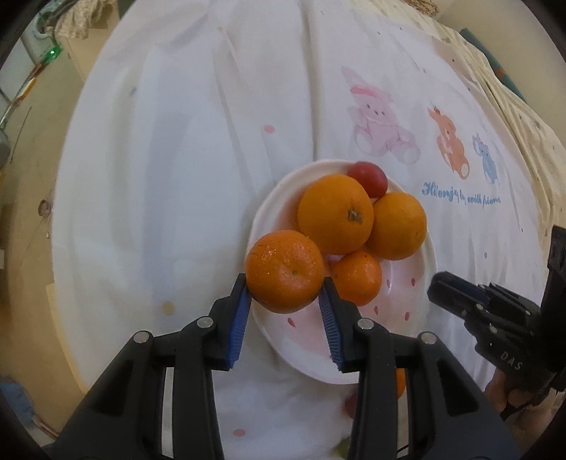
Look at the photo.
[request] How far apart are point (315,401) and the mandarin at pixel (285,271) in real space, point to point? Use a full sentence.
[reply] Measured in 3D, the distance from point (315,401) to the mandarin at pixel (285,271) is 0.146 m.
[request] Which is the far one, point (175,319) or point (173,69)? Use a full sentence.
[reply] Of the two, point (175,319) and point (173,69), the farther is point (173,69).
[request] Which one is deeper in the image, the mandarin at pixel (285,271) or point (147,222)? Use a full sentence.
[reply] Of the pair point (147,222) and the mandarin at pixel (285,271), the one farther out is point (147,222).
